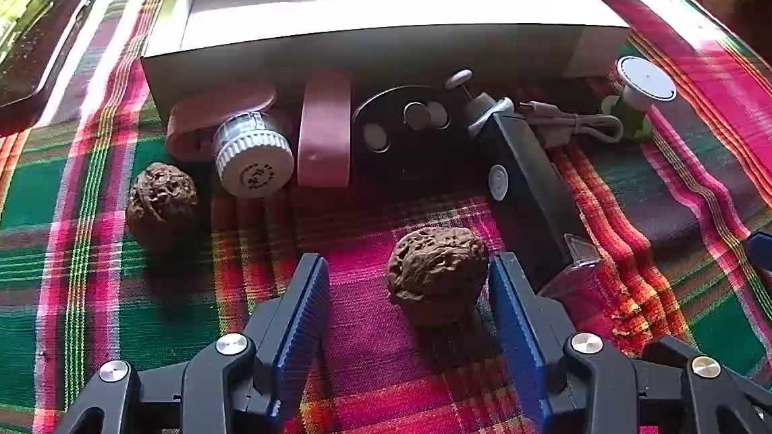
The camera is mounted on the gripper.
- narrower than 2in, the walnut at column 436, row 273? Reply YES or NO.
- YES
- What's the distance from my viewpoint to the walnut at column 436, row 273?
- about 10.5cm
